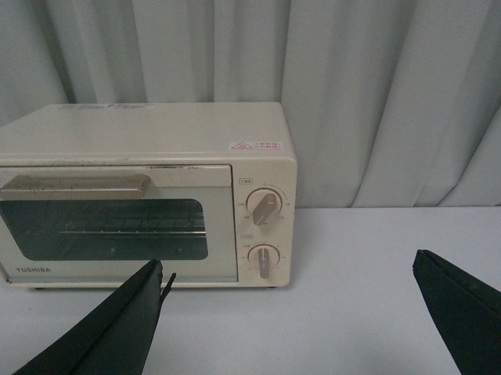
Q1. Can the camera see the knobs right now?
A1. yes

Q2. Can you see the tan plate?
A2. no

